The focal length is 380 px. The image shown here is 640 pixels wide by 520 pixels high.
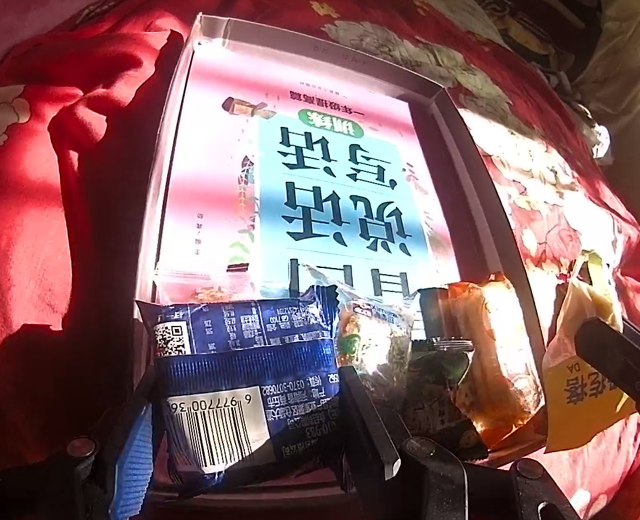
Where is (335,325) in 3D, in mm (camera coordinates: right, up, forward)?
(5, -21, 122)

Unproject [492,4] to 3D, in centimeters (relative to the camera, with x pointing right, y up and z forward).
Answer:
(78.5, 107.2, 123.5)

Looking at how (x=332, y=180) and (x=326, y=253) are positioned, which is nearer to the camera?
(x=326, y=253)

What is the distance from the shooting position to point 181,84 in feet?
0.686

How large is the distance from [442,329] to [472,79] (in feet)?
1.245

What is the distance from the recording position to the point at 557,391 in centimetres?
13.5

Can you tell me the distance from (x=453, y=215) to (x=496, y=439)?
0.157 metres

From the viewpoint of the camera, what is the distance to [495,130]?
14.91 inches

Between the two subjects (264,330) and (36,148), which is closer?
(264,330)

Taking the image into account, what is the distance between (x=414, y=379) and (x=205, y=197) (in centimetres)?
13.8

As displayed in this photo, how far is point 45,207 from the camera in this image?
6.23 inches

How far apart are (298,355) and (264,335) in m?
0.011

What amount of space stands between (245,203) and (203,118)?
0.068 metres

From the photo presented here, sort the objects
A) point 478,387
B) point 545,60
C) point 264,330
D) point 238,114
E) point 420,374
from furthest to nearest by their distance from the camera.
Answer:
point 545,60, point 238,114, point 478,387, point 420,374, point 264,330

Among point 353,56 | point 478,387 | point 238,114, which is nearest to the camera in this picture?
point 478,387

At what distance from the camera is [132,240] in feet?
0.532

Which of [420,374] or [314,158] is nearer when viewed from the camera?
[420,374]

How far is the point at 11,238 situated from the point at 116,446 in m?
0.138

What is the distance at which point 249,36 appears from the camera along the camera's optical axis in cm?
25.8

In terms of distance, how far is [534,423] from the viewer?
189 millimetres

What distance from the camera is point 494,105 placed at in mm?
408

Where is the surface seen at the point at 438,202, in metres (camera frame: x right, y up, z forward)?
(0.087, 0.042, 0.269)

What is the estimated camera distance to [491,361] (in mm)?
195
